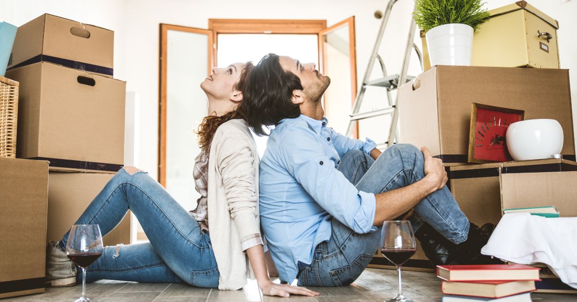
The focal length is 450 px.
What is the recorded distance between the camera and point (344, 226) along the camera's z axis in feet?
4.69

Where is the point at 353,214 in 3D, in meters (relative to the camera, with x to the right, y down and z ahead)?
(0.19, 0.19, 1.31)

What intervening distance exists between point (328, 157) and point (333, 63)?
3.82 metres

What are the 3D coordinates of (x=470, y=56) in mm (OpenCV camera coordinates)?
(862, -450, 2141)

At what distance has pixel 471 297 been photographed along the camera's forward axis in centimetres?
114

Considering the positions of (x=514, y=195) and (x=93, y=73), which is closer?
(x=514, y=195)

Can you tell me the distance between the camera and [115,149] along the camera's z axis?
2.14 meters

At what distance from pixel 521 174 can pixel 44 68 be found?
1.92m

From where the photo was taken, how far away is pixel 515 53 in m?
2.13

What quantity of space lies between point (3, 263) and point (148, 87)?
11.8ft

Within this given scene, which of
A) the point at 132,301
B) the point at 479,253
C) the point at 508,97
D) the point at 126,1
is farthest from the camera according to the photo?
the point at 126,1

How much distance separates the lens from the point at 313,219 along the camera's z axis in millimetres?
1472

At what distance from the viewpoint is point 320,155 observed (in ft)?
4.58

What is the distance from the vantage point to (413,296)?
1.40m

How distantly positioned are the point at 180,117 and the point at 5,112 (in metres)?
3.19

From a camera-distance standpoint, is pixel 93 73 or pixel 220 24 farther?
pixel 220 24

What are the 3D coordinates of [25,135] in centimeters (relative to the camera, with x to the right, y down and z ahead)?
(-108, -6, 185)

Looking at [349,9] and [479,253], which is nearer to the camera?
[479,253]

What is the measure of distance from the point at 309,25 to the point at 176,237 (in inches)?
163

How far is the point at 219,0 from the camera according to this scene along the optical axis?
5.12 metres

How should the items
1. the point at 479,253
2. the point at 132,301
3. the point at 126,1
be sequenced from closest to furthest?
the point at 132,301 → the point at 479,253 → the point at 126,1

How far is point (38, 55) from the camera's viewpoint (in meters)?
1.94

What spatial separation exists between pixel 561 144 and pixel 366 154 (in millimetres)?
777
